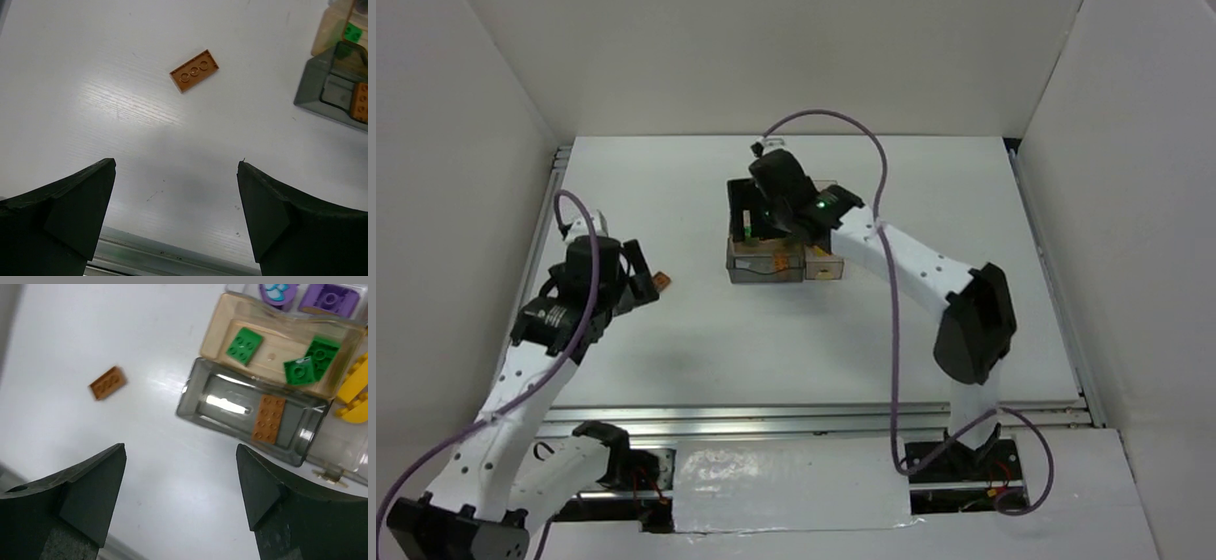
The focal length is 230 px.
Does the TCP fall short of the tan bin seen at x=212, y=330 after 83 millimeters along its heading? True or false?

True

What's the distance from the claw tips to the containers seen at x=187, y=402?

About 157 millimeters from the containers seen at x=187, y=402.

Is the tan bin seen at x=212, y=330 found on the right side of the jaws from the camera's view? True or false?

True

